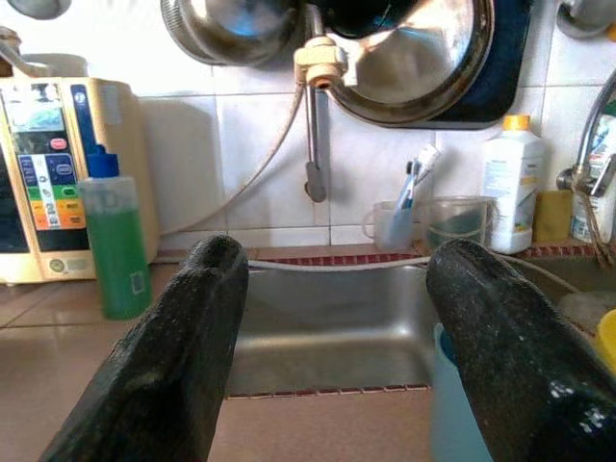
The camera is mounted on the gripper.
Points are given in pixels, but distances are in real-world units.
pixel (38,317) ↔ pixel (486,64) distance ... 73.3 cm
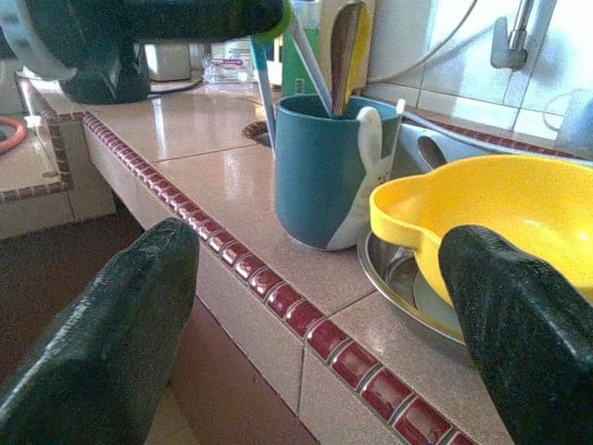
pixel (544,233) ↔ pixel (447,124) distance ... 46.5 cm
